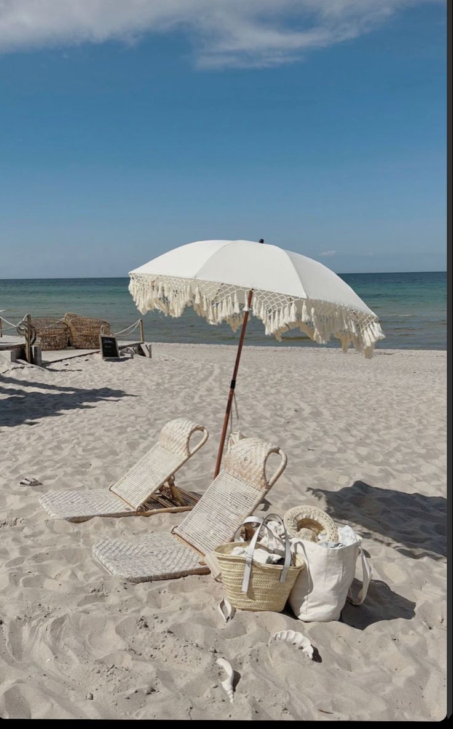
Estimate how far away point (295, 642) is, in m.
2.930
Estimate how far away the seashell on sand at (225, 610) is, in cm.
318.2
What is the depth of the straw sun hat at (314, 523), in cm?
370.9
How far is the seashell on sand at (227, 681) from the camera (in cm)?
260.5
